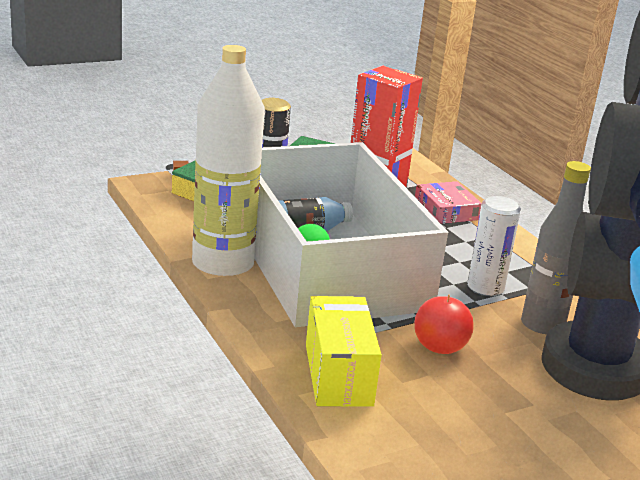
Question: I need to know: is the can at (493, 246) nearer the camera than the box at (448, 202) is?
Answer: Yep

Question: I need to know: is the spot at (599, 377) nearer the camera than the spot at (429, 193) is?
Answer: Yep

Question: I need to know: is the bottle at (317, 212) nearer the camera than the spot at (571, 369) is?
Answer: Nope

